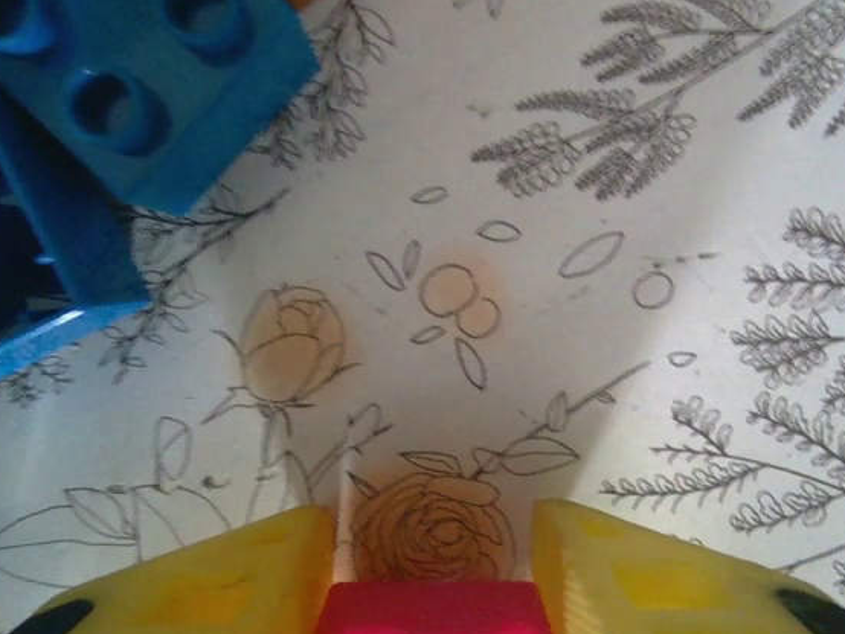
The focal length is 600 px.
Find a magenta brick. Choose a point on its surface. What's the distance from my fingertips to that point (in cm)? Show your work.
Where the fingertips would meet: pixel (433, 532), depth ≈ 9.4 cm
Magenta brick: pixel (432, 630), depth ≈ 7.9 cm
Ahead = object depth - fingertip depth = 7.9 - 9.4 = -1.5 cm
Right of the fingertips ≈ 0.0 cm
Down from the fingertips ≈ 0.8 cm
Distance = sqrt(ahead^2 + right^2 + down^2) = sqrt((-1.5)^2 + 0.0^2 + 0.8^2) = 1.7 cm
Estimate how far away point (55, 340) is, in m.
0.077
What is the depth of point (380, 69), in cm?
9.0
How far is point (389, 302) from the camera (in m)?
0.093
